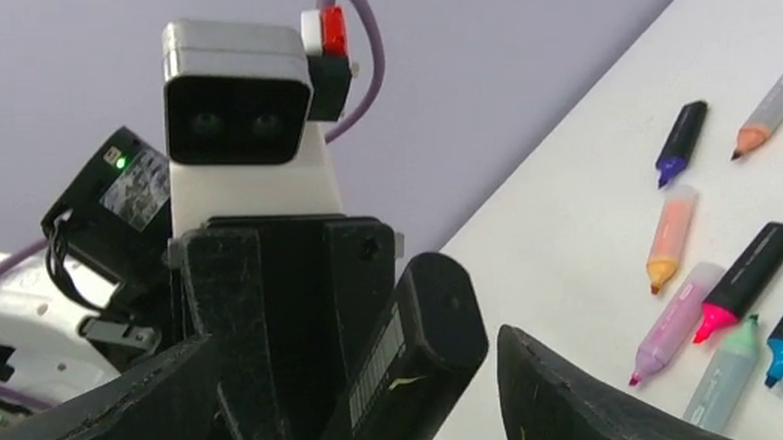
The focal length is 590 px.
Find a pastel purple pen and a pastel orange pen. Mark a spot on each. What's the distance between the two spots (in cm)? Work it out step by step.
Pastel purple pen: pixel (675, 325), depth: about 40.2 cm
Pastel orange pen: pixel (665, 255), depth: about 44.8 cm
Gap across the image: about 5.1 cm
Depth gap = 44.8 - 40.2 = 4.6 cm
Total distance = sqrt(gap across the image^2 + depth gap^2) = sqrt(5.1^2 + 4.6^2) = 6.9 cm
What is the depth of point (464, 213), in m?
0.79
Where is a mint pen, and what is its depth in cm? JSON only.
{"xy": [735, 359], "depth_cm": 35.5}
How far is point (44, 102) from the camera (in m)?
0.66
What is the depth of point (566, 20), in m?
0.70
